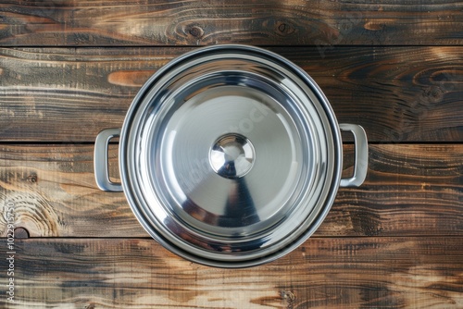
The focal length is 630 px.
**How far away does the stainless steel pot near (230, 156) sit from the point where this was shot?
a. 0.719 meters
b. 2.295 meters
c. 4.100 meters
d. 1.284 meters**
a

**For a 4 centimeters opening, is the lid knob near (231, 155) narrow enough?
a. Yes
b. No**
b

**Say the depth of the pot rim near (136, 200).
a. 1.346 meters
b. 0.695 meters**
b

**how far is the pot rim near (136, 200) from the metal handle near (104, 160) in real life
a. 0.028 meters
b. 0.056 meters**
b

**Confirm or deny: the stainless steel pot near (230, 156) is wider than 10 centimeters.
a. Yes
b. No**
a

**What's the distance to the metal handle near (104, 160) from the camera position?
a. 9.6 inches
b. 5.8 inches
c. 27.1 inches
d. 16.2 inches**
c

